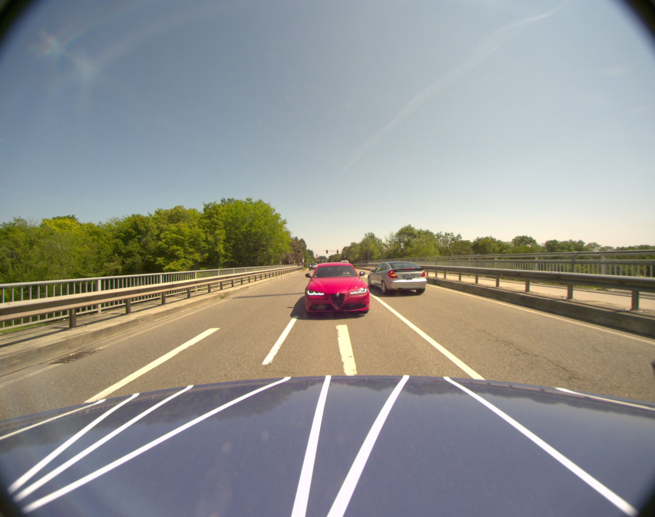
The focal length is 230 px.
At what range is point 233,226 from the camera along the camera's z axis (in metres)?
40.6

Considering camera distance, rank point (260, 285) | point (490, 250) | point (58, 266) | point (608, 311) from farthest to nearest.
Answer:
point (490, 250), point (58, 266), point (260, 285), point (608, 311)

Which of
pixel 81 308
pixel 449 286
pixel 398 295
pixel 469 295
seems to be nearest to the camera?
pixel 81 308

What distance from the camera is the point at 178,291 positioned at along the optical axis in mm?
7871

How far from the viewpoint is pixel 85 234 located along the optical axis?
46202mm

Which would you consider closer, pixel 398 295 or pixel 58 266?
pixel 398 295

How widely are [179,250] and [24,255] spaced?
29.5 meters

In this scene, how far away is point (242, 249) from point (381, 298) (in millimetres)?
43005

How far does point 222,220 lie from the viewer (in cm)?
3945

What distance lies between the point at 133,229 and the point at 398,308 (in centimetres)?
4205

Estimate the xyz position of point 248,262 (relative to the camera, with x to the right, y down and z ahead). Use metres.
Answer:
(-15.41, 0.30, 44.18)

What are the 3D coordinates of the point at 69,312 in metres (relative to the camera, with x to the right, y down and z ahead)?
(-5.23, 1.03, 4.65)

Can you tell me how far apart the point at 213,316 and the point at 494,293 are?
966 centimetres

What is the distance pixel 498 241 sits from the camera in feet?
190

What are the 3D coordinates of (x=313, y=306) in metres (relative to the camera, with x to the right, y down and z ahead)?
(-0.38, 1.17, 5.92)

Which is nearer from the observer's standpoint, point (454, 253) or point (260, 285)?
point (260, 285)

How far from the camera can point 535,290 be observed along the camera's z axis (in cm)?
871

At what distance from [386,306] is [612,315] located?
511 cm

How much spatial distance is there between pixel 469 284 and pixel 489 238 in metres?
58.5

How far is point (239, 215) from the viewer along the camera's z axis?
39.1 meters

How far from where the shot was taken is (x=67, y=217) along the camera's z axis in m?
61.3

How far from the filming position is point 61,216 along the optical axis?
6092 cm

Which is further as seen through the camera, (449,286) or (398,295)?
(449,286)
